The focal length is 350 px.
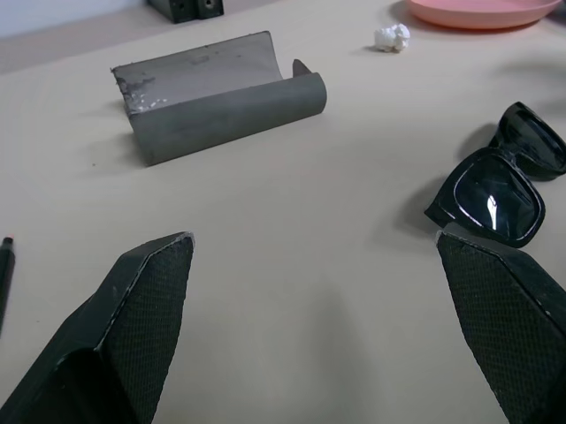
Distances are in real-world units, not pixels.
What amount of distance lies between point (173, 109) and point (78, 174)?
83 mm

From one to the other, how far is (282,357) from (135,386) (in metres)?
0.082

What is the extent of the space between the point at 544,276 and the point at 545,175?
0.600ft

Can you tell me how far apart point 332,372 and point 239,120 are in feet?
0.641

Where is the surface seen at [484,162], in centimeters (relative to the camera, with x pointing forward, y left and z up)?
(19.0, -11.1, 2.9)

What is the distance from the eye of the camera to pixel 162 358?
7.5cm

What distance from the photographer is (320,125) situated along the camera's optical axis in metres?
0.272

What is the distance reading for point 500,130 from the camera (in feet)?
0.732

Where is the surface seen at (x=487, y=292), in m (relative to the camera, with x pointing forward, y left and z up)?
(0.077, -0.046, -0.017)

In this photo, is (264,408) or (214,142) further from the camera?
(214,142)

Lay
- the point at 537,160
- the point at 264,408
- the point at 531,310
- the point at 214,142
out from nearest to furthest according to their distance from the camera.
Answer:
1. the point at 531,310
2. the point at 264,408
3. the point at 537,160
4. the point at 214,142

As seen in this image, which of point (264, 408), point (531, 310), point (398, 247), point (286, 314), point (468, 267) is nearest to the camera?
point (531, 310)

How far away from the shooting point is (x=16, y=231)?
0.206 m

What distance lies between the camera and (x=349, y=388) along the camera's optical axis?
0.127 metres

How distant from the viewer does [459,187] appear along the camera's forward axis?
0.592 ft

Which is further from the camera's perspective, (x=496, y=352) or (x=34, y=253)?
(x=34, y=253)

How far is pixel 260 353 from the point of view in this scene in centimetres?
13.7

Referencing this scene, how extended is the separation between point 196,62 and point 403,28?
21.7cm

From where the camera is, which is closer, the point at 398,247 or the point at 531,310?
the point at 531,310

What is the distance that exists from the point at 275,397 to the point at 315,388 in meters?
0.015

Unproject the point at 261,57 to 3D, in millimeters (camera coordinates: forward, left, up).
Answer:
(335, 20, 152)

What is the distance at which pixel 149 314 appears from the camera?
7.0cm

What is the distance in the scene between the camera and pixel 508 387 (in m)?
0.070
